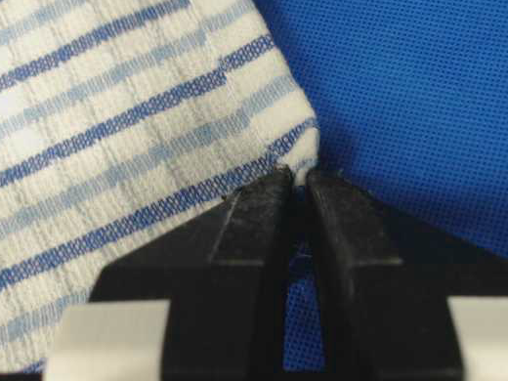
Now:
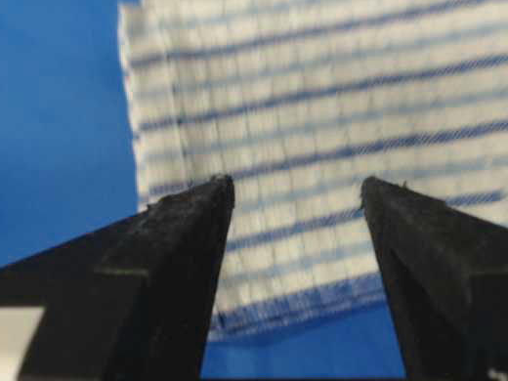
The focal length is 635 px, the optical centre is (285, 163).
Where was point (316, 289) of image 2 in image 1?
out of view
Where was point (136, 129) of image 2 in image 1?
out of view
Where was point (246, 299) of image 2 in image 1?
out of view
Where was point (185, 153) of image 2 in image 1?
out of view
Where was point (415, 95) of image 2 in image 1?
out of view
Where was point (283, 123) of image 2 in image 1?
out of view
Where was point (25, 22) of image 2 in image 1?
out of view
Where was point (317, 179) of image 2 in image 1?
out of view
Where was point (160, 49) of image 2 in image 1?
out of view
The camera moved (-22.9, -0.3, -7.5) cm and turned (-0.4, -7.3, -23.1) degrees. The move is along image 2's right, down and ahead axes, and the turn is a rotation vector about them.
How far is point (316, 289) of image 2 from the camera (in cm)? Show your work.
Match in image 1: out of view, so can't triangulate
Depth ≈ 25.0 cm
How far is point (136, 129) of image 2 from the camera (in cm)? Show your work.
Match in image 1: out of view, so can't triangulate
Depth ≈ 26.7 cm
